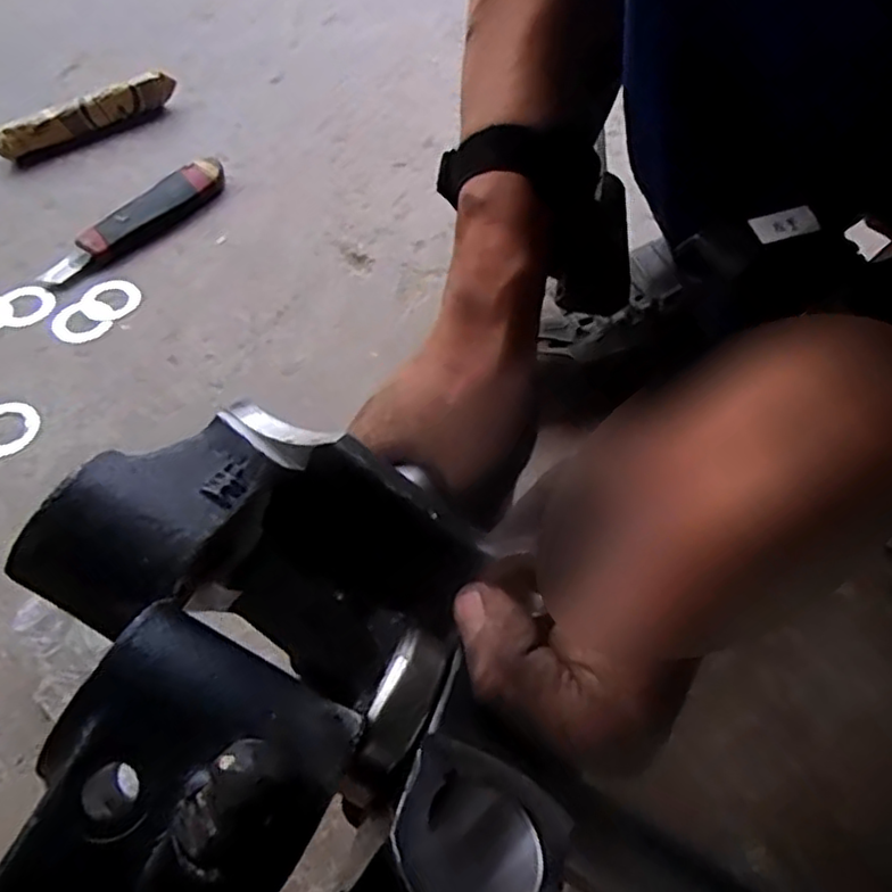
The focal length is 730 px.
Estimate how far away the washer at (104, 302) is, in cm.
52.8
